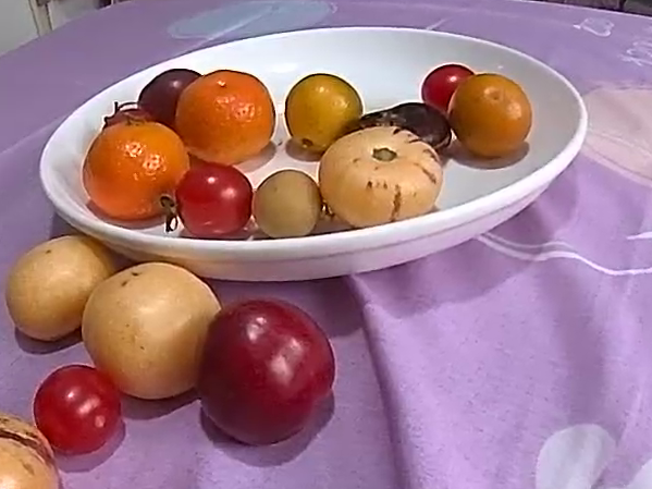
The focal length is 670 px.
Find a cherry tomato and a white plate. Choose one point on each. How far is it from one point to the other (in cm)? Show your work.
Cherry tomato: at (80, 400), depth ≈ 19.1 cm
White plate: at (388, 65), depth ≈ 38.7 cm
Gap across the image ≈ 21.3 cm
Depth gap = 38.7 - 19.1 = 19.6 cm
Distance = √(gap across the image² + depth gap²) = √(21.3² + 19.6²) = 28.9 cm
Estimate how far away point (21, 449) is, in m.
0.164
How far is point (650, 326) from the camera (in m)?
0.216
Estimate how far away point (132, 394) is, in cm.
20.6
